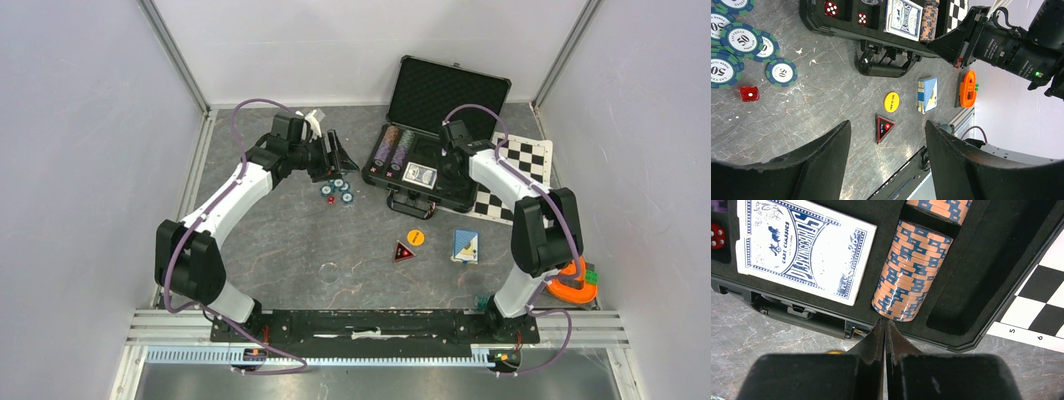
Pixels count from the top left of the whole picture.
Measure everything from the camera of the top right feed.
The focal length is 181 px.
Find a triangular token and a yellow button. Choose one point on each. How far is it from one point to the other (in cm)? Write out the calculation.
Triangular token: pixel (883, 126), depth ≈ 41.1 cm
Yellow button: pixel (891, 102), depth ≈ 42.2 cm
Offset across the image ≈ 5.9 cm
Depth offset = 42.2 - 41.1 = 1.1 cm
Total distance = √(offset across the image² + depth offset²) = √(5.9² + 1.1²) = 6.0 cm
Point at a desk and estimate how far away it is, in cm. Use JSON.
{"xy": [815, 108], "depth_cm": 29.8}
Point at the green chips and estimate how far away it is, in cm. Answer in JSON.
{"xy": [742, 41], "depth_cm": 21.4}
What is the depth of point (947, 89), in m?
0.61
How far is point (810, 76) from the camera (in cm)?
28.4
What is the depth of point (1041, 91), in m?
0.61
